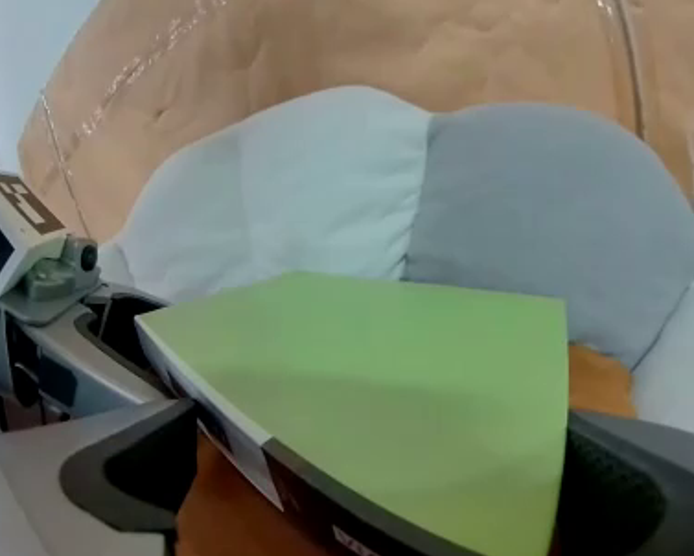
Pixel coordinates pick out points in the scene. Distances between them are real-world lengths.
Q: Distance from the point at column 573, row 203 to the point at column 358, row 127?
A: 0.204 m
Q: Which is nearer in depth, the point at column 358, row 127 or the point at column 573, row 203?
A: the point at column 573, row 203
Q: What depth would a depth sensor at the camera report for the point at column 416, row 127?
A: 0.239 m
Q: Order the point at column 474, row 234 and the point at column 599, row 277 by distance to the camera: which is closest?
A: the point at column 599, row 277
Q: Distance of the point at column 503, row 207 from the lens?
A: 0.187 m
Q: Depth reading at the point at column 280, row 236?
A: 0.286 m
